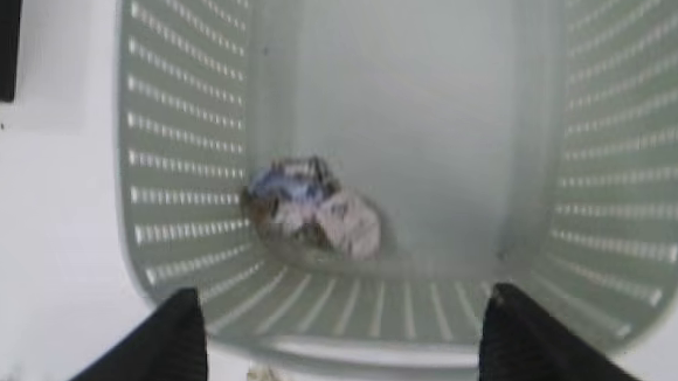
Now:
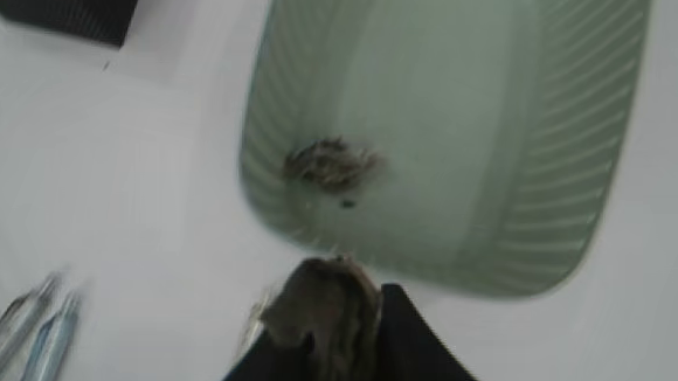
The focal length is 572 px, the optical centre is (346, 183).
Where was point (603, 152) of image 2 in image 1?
[677, 104]
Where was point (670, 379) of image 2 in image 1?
out of view
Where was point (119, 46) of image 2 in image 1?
[11, 97]
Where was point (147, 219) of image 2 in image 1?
[96, 301]
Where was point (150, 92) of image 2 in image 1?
[61, 142]
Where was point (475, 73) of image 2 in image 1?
[467, 9]
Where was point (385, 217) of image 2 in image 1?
[388, 234]
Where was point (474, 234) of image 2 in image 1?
[511, 230]
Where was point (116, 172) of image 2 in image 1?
[45, 251]
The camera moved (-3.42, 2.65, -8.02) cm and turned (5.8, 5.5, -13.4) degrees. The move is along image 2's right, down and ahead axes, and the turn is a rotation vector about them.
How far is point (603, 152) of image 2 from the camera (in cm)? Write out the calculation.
In image 1: (677, 104)
Lens distortion: small
Without the rotation = (677, 104) rotated by (-5.8, -5.5, 13.4) degrees = (609, 233)
Disparity in y = 233 − 152 = 81 px
Pixels from centre = 233 − 183 = 50 px
Depth = (focal length × move down − pixels from centre × move ahead) ÷ disparity = (572 × 2.65 − 50 × (-8.02)) ÷ 81 = (1515.8 − (-401)) ÷ 81 = 1916.8 ÷ 81 = 23.7 cm
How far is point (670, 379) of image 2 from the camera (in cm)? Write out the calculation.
In image 1: out of view, so can't triangulate
Depth ≈ 30.2 cm
